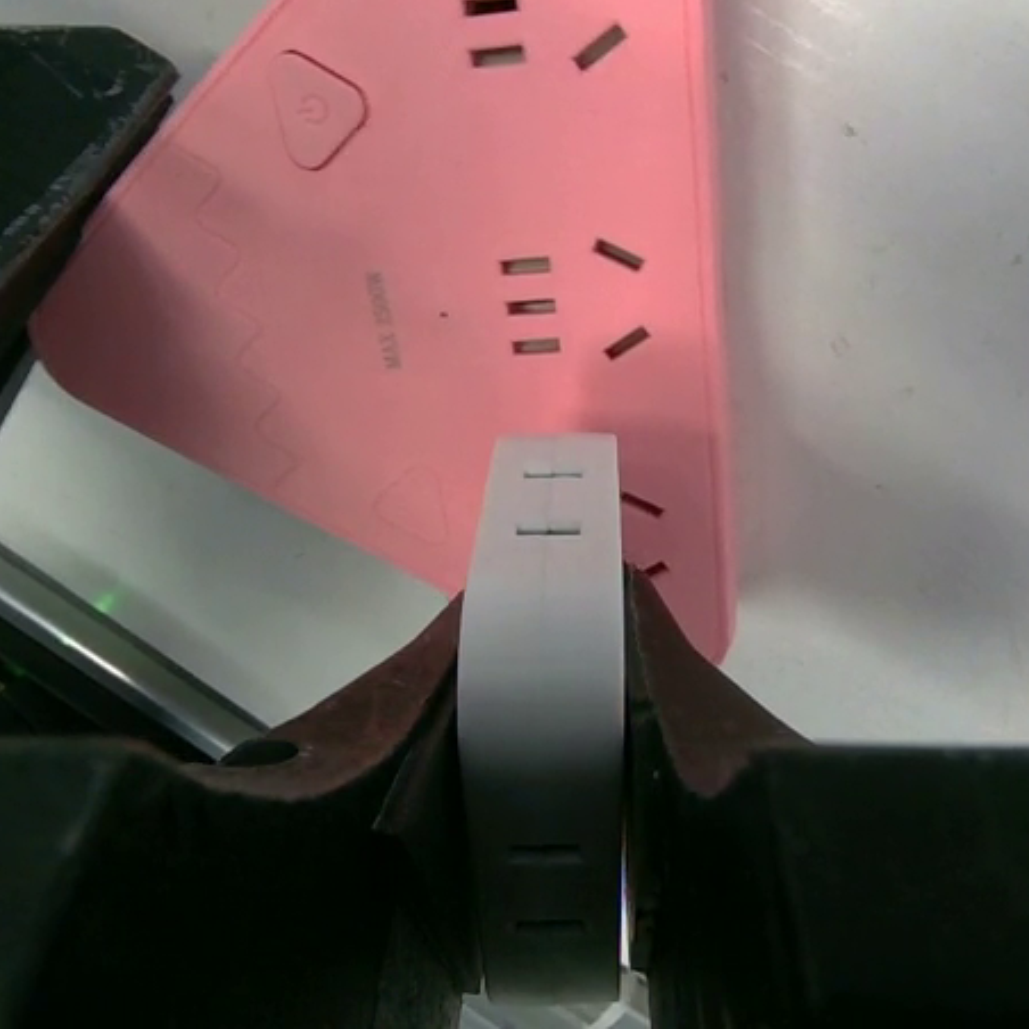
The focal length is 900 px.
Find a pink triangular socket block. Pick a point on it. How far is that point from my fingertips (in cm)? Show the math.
Where the fingertips would meet: pixel (561, 589), depth: about 14.9 cm
Pink triangular socket block: pixel (417, 233), depth: about 13.3 cm
Forward = object depth - fingertip depth = 13.3 - 14.9 = -1.6 cm
Right of the fingertips: about -2.1 cm
Down from the fingertips: about -5.5 cm
Distance = sqrt(forward^2 + right^2 + down^2) = sqrt((-1.6)^2 + (-2.1)^2 + (-5.5)^2) = 6.1 cm
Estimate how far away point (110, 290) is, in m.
0.14
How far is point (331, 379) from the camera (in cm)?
14.5
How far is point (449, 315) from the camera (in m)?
0.14
